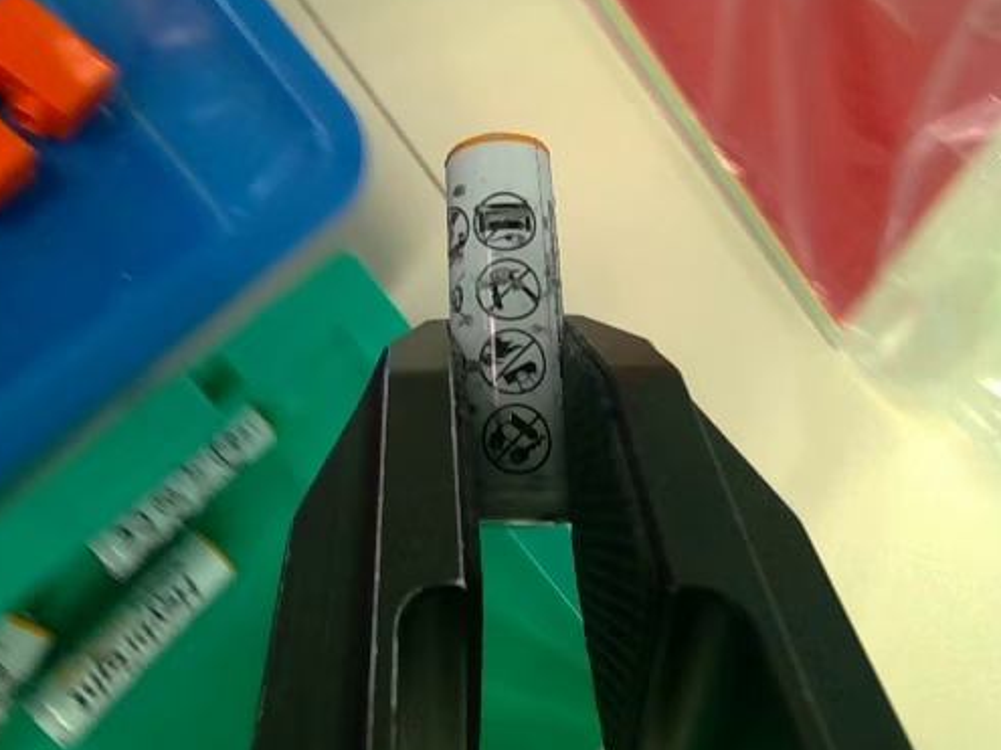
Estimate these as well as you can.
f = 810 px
[request] Does nudging the orange block at (19,53) toward the right edge of the picture mean closing in on the battery at (191,575) sideways?
[reply] yes
[request] If a sheet were pulled sideways across the picture so it covered the orange block at (19,53) before the battery at (191,575), which side would it come from, left or right?
[reply] left
